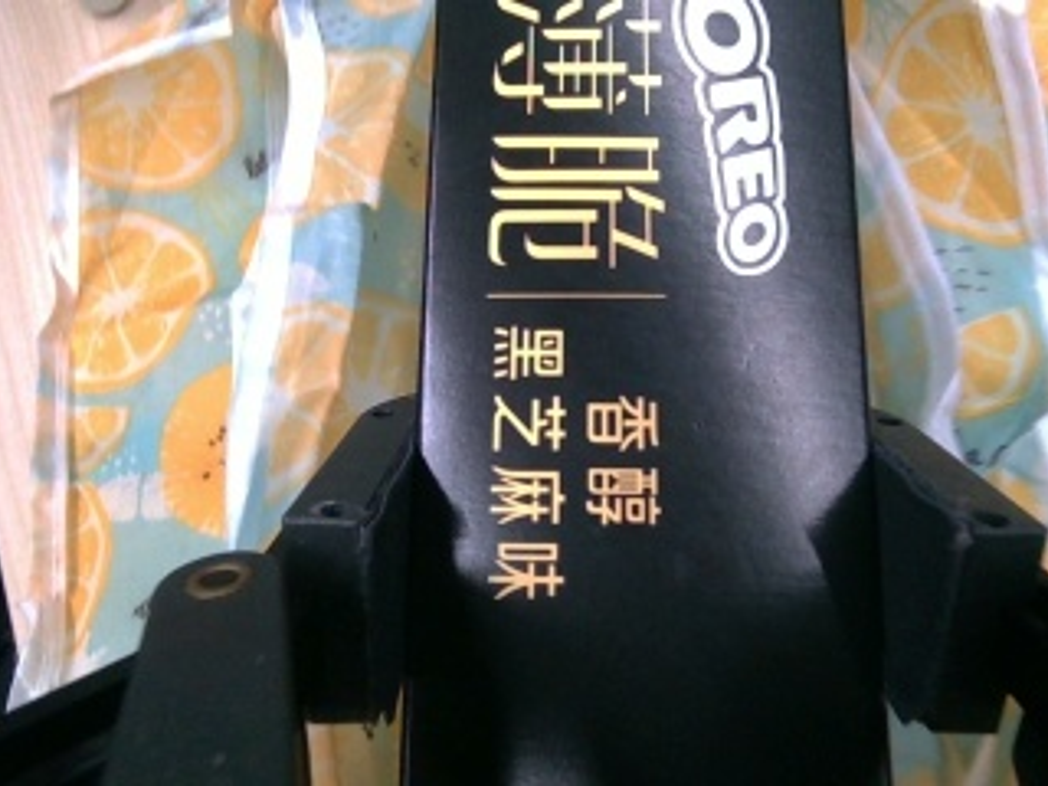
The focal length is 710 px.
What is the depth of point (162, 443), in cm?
17.0
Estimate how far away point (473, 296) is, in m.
0.087
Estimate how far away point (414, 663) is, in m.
0.079
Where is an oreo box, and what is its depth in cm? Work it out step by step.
Position in the image: (646, 610)
Opposite edges: (420, 393), (862, 393)
Span in the image = 862 - 420 = 442 px
Real span ≈ 5.2 cm
Depth = focal length · real span / span in the image = 710 · 5.2 / 442 = 8.4 cm
